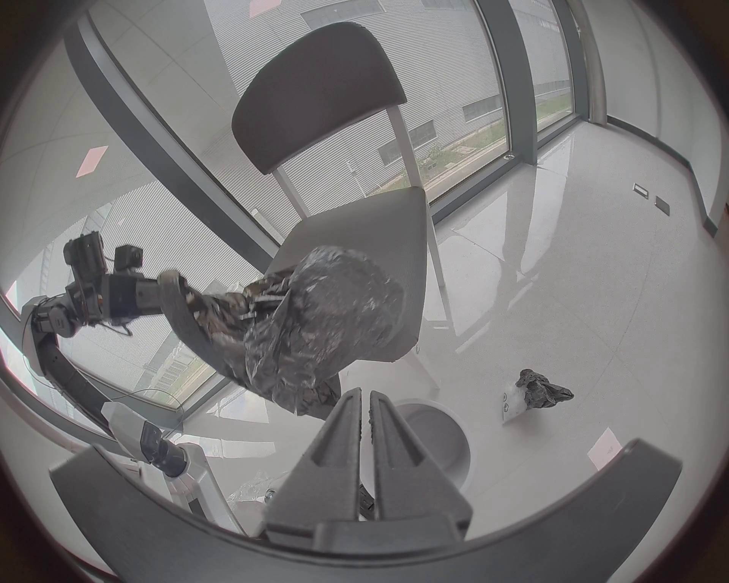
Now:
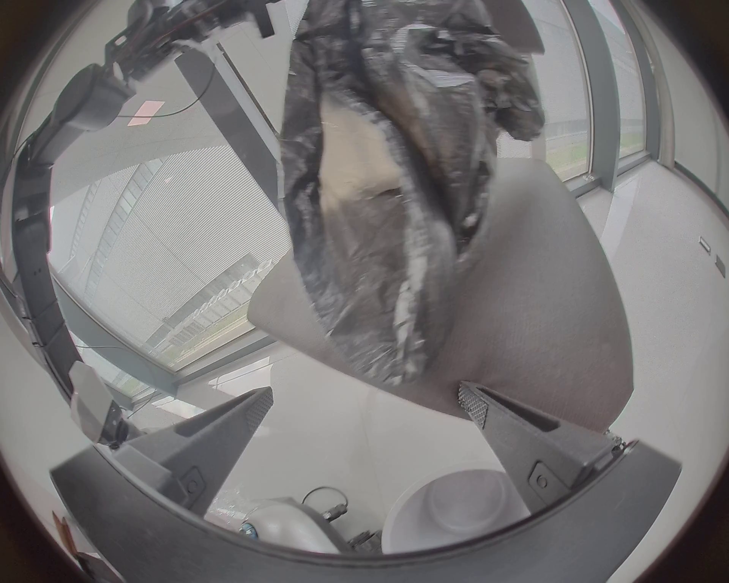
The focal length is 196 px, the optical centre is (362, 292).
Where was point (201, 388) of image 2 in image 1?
[204, 419]
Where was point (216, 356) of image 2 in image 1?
[211, 383]
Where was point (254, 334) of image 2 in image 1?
hidden
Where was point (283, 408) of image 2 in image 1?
[280, 409]
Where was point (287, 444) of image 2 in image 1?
[289, 436]
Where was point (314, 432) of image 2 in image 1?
[308, 419]
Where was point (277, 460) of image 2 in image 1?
[285, 451]
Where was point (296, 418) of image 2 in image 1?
[292, 413]
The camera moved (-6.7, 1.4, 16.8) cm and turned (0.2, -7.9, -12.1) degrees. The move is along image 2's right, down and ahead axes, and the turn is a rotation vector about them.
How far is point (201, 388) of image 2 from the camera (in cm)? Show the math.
Match in image 1: (204, 419)
Lens distortion: too large to triangulate
Estimated depth ≈ 88.1 cm
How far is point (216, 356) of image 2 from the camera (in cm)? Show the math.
Match in image 1: (211, 383)
Lens distortion: too large to triangulate
Estimated depth ≈ 91.3 cm
